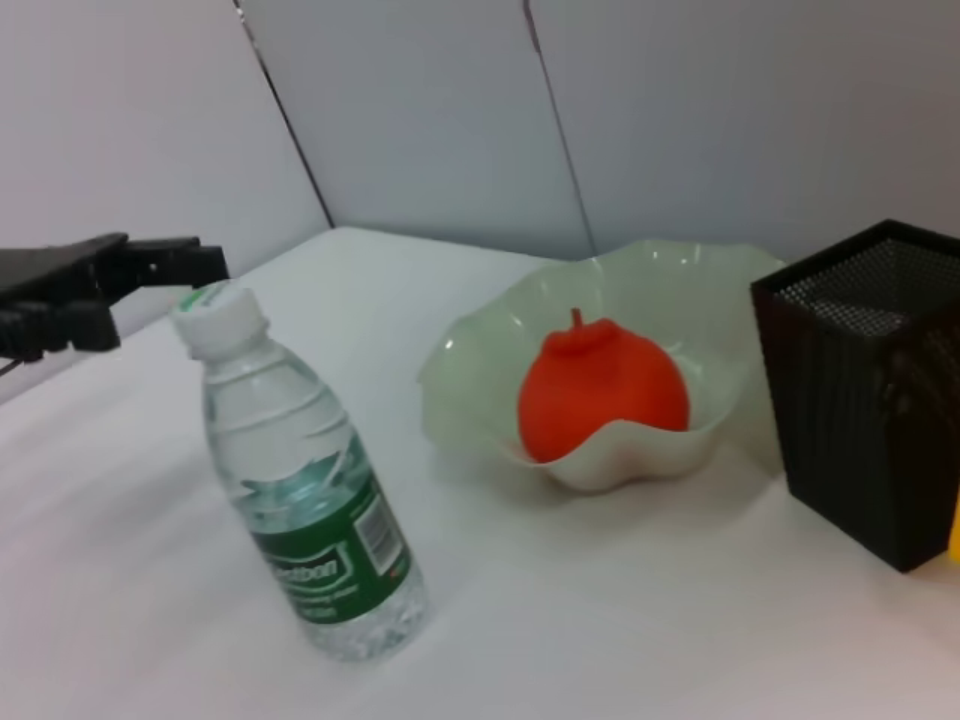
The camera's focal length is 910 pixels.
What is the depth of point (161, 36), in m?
0.89
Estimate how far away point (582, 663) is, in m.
0.37
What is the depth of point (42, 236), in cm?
85.3
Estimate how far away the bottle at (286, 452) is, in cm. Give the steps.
Actual size ≈ 17.9 cm
Opposite edges: (211, 286), (379, 654)
Size in pixels = √((379 - 211)² + (654 - 286)²) = 405 px
Depth = focal length × actual size / size in pixels = 910 × 17.9 / 405 = 40.2 cm
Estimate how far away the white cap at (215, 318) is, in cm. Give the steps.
Actual size ≈ 3.2 cm
Opposite edges: (181, 337), (254, 298)
Size in pixels = √((254 - 181)² + (337 - 298)²) = 83 px
Depth = focal length × actual size / size in pixels = 910 × 3.2 / 83 = 35.1 cm
